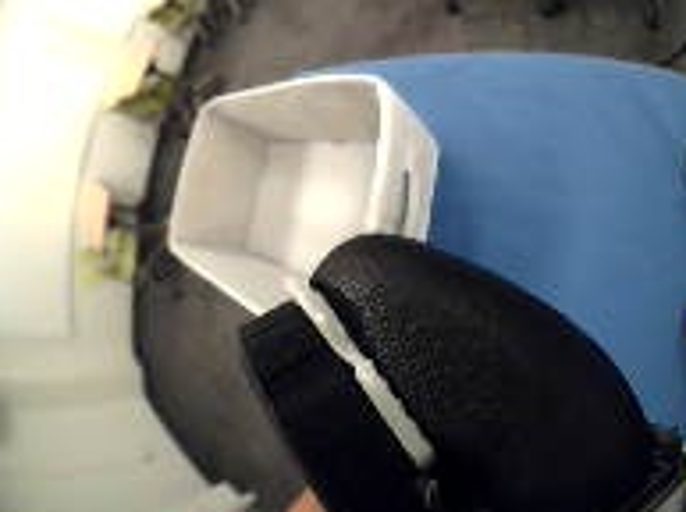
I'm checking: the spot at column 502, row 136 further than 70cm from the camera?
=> No
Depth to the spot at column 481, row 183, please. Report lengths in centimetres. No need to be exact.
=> Roughly 31cm.
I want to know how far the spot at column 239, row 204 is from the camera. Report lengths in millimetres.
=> That's 466mm.
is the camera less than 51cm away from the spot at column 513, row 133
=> Yes
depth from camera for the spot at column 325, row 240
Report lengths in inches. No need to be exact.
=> 16in from the camera.
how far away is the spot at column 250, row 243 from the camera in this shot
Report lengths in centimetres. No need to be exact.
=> It's roughly 49cm from the lens.
